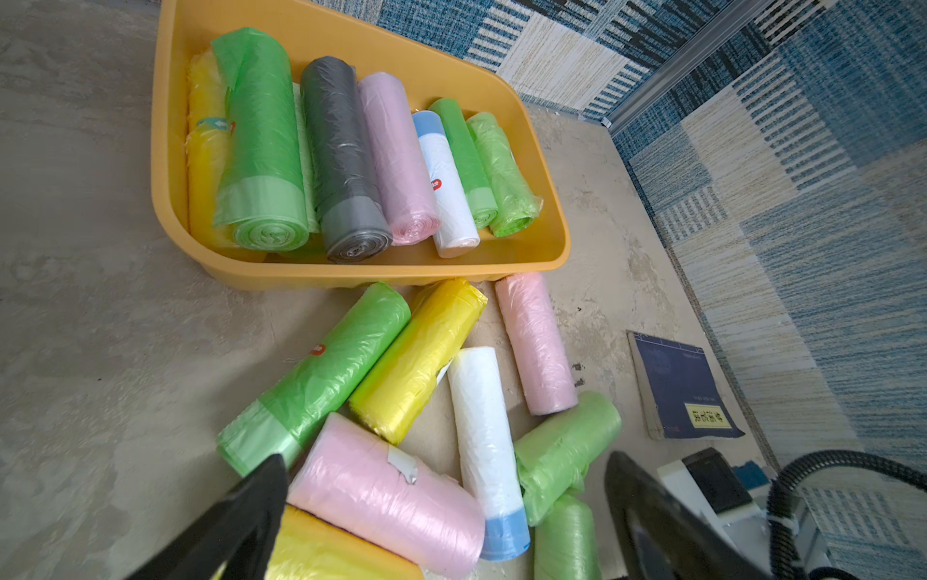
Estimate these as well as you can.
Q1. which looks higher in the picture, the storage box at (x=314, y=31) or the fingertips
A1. The storage box at (x=314, y=31).

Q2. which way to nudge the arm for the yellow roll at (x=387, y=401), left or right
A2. Left.

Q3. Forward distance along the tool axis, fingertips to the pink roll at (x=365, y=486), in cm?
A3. ~6cm.

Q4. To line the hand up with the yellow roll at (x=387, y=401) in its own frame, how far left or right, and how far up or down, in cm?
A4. Left by 4cm, then down by 8cm.

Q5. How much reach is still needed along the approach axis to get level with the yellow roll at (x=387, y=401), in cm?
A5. ~10cm.

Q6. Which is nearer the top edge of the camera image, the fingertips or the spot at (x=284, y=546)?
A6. The fingertips.

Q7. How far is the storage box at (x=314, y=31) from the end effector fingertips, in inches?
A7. ~14in.

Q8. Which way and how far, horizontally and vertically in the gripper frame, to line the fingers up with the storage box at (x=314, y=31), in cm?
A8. Left by 12cm, then up by 15cm.

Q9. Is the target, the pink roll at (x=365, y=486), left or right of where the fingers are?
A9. Left.

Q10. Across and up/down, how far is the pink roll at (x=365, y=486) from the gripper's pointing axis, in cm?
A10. Left by 5cm, then down by 10cm.

